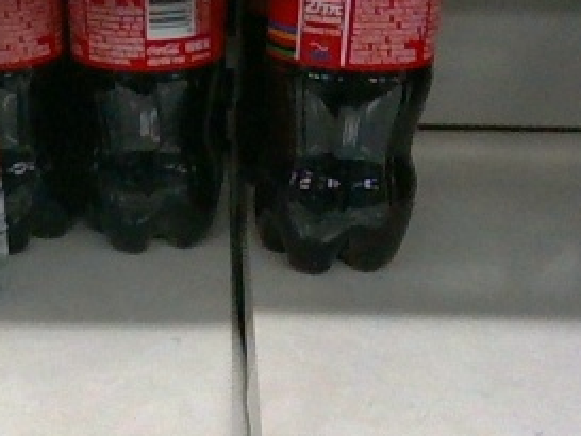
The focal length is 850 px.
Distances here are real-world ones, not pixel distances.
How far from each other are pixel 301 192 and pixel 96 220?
0.121 meters

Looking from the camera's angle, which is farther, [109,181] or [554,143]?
[554,143]

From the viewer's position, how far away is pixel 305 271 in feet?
1.411

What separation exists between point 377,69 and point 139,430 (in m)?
0.186

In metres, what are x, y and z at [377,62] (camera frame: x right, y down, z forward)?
(0.037, -0.066, 0.385)

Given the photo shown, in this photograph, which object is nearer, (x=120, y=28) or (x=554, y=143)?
(x=120, y=28)

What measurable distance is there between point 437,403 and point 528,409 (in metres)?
0.035

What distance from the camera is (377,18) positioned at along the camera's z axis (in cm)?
37.7

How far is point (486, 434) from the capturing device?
12.67 inches

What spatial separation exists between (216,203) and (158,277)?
0.182 ft

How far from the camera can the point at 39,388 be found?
1.127 feet

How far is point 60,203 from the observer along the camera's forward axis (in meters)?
0.454

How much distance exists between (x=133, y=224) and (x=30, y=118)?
0.075 meters

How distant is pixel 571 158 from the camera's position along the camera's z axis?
0.594m

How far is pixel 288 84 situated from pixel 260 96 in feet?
0.174

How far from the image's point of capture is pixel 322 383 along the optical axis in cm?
34.3

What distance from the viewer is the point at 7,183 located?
0.422 m

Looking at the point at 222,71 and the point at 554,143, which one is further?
the point at 554,143

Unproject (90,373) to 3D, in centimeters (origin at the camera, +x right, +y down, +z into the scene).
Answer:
(-8.6, 6.7, 35.6)

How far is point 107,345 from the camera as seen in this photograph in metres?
0.376

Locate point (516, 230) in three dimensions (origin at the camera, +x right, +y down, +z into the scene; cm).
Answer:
(12.4, 0.8, 49.4)
